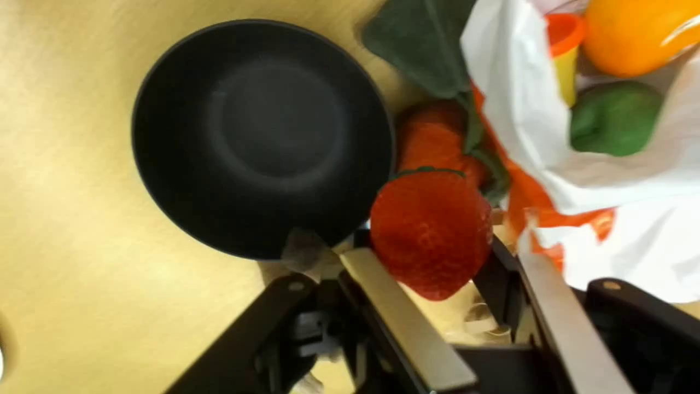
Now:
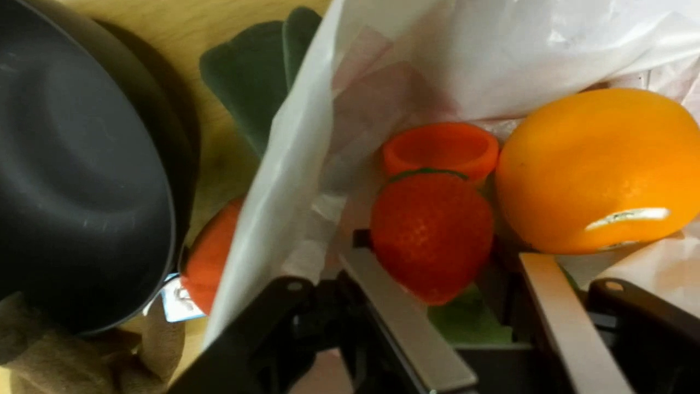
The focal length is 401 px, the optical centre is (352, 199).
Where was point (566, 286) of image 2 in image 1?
on the gripper
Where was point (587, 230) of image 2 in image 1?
[664, 44]
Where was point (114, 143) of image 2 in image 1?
[298, 121]
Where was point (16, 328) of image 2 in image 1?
[309, 247]
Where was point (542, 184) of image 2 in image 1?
[627, 26]
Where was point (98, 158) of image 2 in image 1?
[288, 137]
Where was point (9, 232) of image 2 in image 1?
[245, 209]
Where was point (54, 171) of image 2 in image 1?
[258, 158]
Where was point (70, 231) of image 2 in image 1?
[280, 197]
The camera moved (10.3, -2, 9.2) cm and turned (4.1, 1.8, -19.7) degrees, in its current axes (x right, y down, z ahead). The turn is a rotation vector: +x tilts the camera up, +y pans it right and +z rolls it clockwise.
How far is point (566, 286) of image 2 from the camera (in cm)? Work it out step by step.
Same point in image 1: it moves with the camera, so can't triangulate
Depth ≈ 11.4 cm
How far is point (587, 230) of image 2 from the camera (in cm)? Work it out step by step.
Same point in image 1: (664, 44)
Lens distortion: small
Without the rotation = (664, 44) rotated by (-4.1, -1.8, 19.7) degrees = (668, 185)
Disparity in x = 668 − 587 = 81 px
Pixels from centre = 668 − 352 = 316 px
Depth = (focal length × move right − pixels from centre × move ahead) ÷ disparity = (401 × 10.3 − 316 × 9.2) ÷ 81 = (4130.3 − 2907.2) ÷ 81 = 1223.1 ÷ 81 = 15.1 cm
